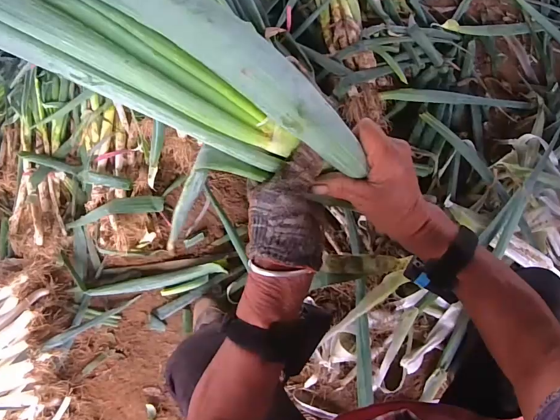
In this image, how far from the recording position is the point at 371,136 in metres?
0.309

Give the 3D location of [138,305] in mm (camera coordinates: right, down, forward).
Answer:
(-322, 231, 827)

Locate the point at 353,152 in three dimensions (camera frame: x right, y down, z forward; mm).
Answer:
(61, -45, 306)

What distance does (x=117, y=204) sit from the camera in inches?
31.08

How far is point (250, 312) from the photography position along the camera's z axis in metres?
0.308

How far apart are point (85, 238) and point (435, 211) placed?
0.856 meters

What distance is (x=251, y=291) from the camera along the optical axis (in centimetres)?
31.4

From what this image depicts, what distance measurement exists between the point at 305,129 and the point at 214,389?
0.747ft

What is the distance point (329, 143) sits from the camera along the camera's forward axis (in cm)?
29.1

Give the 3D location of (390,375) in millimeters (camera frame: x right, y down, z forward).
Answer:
(241, 326, 688)

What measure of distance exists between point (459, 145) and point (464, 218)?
0.553 ft

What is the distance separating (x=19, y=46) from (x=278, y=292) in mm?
276

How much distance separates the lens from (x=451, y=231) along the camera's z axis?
1.080ft

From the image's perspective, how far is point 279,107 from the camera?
26.1 centimetres

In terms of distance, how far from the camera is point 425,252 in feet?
1.118

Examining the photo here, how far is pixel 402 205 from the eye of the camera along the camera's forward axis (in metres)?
0.325
